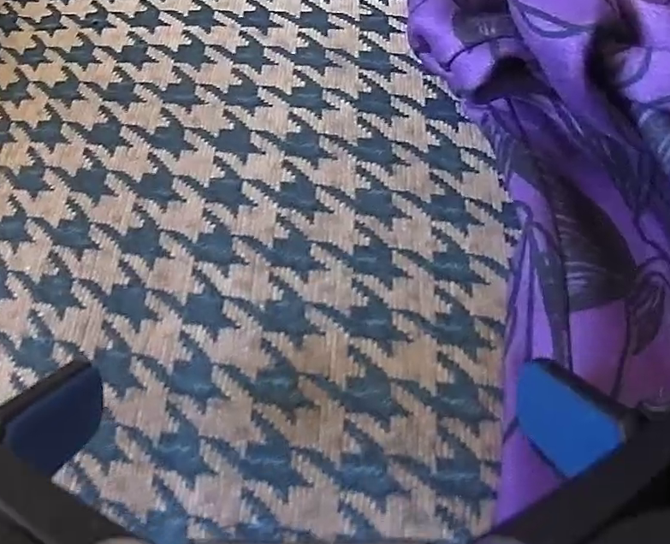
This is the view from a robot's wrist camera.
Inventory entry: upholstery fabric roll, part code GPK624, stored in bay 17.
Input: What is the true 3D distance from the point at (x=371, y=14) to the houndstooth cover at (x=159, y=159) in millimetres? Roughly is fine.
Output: 107 mm
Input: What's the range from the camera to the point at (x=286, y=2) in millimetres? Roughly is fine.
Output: 252 mm
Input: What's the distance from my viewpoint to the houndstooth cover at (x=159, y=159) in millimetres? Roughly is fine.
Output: 213 mm
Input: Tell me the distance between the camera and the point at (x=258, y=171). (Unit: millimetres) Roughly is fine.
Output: 210 mm
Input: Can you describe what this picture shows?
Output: A gripper with two fingers is held over a patterned fabric surface, with a crumpled, shiny cloth lying along the right side.
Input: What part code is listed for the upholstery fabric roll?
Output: The part code listed is GPK624.
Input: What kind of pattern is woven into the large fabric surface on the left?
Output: It has a houndstooth pattern.
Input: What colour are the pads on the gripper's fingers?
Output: The pads are blue.
